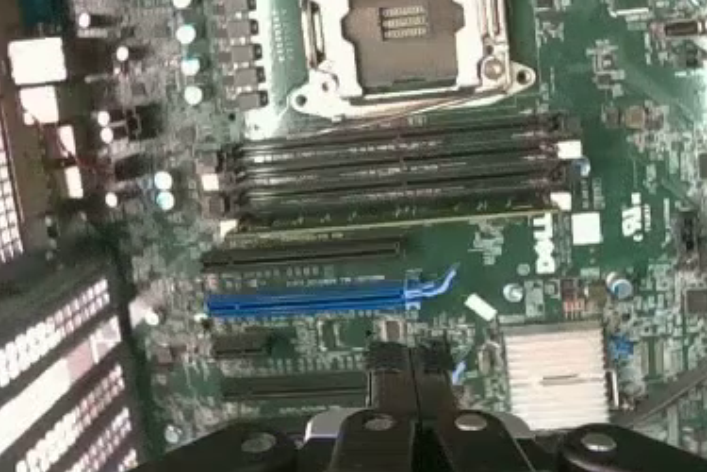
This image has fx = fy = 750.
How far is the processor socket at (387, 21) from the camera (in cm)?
31.2
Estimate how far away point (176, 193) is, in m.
0.335
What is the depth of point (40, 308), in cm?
28.1
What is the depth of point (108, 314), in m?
0.331
